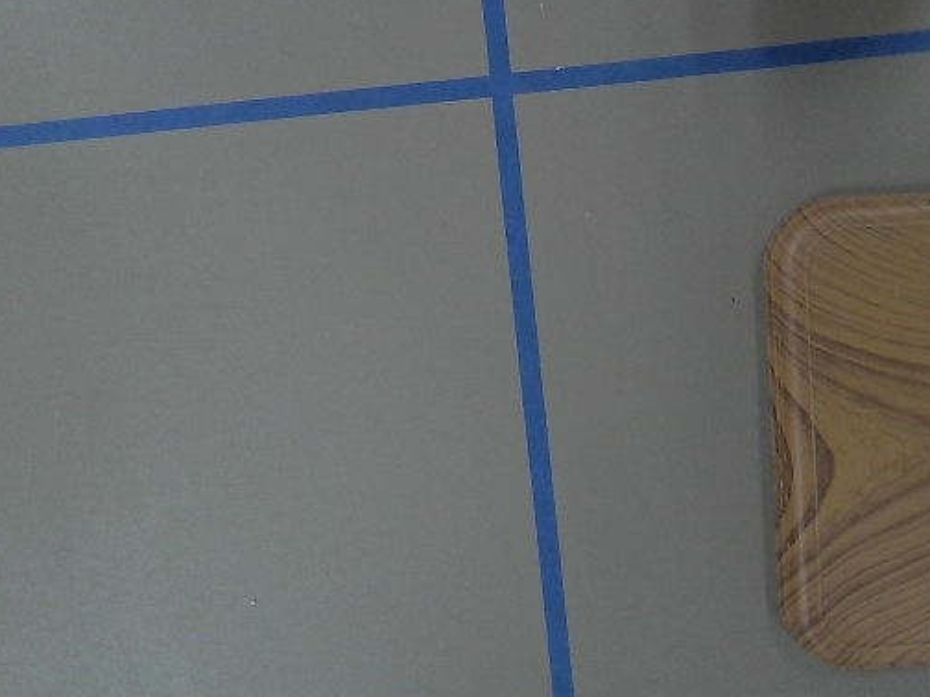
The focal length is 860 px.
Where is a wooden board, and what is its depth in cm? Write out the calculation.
Pixel: (919, 310)
Opposite edges: (918, 196), (918, 662)
Apparent size = 662 − 196 = 466 px
True size ≈ 21.9 cm
Depth = focal length × true size ÷ apparent size = 860 × 21.9 ÷ 466 = 40.4 cm
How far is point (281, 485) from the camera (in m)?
0.42
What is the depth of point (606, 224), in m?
0.41
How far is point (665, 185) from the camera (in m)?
0.41
